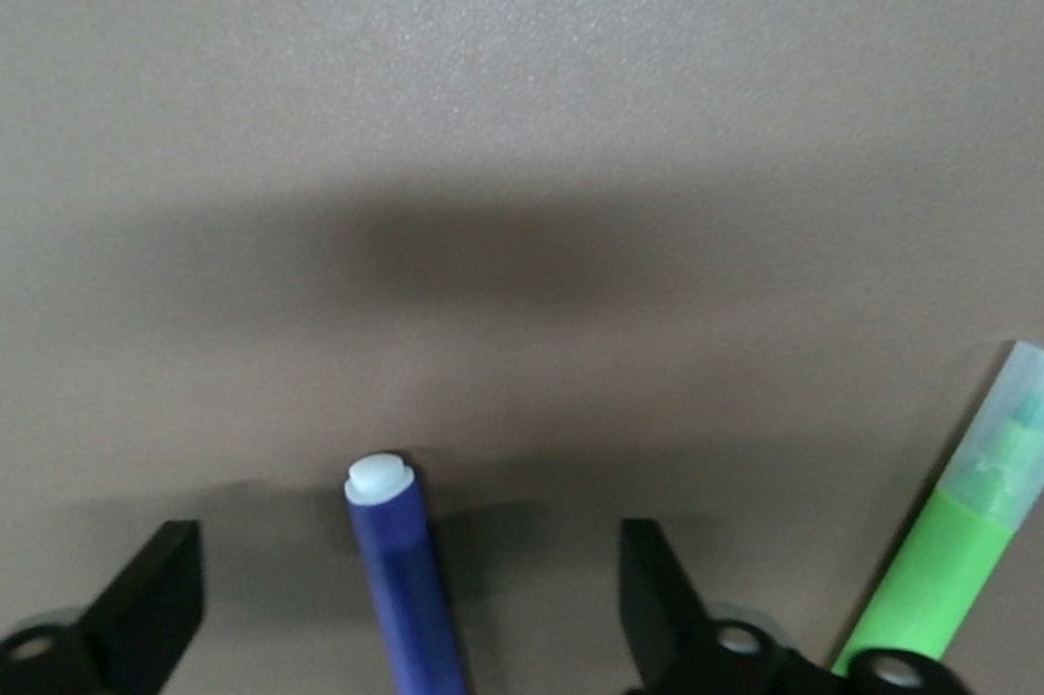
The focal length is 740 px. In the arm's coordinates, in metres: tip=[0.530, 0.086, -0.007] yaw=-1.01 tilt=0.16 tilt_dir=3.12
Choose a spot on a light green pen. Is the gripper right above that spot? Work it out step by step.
Light green pen: at (1001, 466)
Where the gripper would land: (410, 539)
Gap right in the picture ≈ 0.120 m
Gap up in the picture ≈ 0.023 m
Picture right, in the arm's axes = (cos(yaw), sin(yaw)) = (cos(-1.01), sin(-1.01)) = (0.532, -0.847)
Picture up, in the arm's axes = (-sin(yaw), cos(yaw)) = (0.847, 0.532)
Move = gap right · picture right + gap up · picture up = 0.120 · (0.532, -0.847) + 0.023 · (0.847, 0.532) = (0.083, -0.089) m
New position = tip + move = (0.530, 0.086) + (0.083, -0.089) = (0.613, -0.003) m
Length of the move = √(0.083² + (-0.089)²) = 0.122 m
Lined up (within 0.02 m)? 0.122 ≥ 0.02, so no
